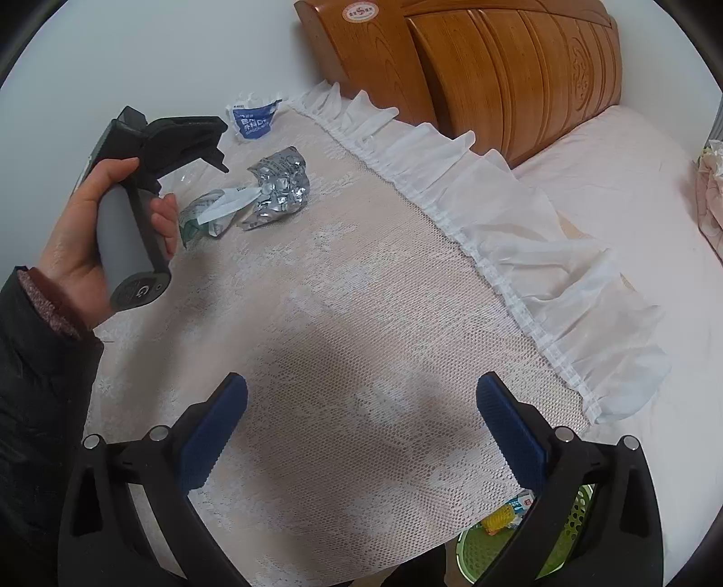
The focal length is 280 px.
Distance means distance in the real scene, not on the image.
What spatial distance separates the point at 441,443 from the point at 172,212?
0.766 feet

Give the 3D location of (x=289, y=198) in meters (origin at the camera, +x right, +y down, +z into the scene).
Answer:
(-0.075, -0.105, 0.276)

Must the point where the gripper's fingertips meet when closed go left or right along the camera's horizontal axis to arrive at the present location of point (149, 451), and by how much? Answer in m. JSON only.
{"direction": "left", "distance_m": 0.061}

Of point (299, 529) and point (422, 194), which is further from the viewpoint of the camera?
point (422, 194)

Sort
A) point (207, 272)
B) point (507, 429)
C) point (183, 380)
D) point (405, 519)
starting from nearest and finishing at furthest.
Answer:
point (507, 429)
point (405, 519)
point (183, 380)
point (207, 272)

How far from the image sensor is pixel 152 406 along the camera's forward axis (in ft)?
0.724

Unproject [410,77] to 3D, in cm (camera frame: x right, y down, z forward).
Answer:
(8.3, -36.2, 34.8)

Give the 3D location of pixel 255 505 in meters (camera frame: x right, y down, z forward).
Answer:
(-0.080, 0.158, 0.158)

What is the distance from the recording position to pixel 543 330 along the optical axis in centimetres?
15.6

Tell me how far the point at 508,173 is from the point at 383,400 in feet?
0.708

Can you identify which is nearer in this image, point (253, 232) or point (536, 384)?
point (536, 384)

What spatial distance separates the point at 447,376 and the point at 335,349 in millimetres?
80

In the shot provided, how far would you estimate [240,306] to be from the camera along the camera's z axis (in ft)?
0.779

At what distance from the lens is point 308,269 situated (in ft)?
0.765

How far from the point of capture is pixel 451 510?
0.421 feet

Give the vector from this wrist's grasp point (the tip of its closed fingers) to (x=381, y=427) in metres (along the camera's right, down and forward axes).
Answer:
(0.012, 0.047, 0.035)

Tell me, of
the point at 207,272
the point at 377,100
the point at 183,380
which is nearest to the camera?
the point at 183,380

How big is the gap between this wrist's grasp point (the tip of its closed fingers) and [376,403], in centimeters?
5.4

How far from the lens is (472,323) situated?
0.176m

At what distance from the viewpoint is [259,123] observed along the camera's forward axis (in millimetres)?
355

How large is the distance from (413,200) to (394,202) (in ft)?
0.058

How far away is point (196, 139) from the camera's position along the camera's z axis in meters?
0.176

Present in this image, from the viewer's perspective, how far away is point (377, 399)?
0.173m

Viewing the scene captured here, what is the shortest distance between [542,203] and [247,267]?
10.65 inches

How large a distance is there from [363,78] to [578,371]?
44.3 cm

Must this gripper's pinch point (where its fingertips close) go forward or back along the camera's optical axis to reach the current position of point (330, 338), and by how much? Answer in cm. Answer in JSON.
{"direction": "forward", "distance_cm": 7.1}

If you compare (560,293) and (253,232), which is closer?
(560,293)
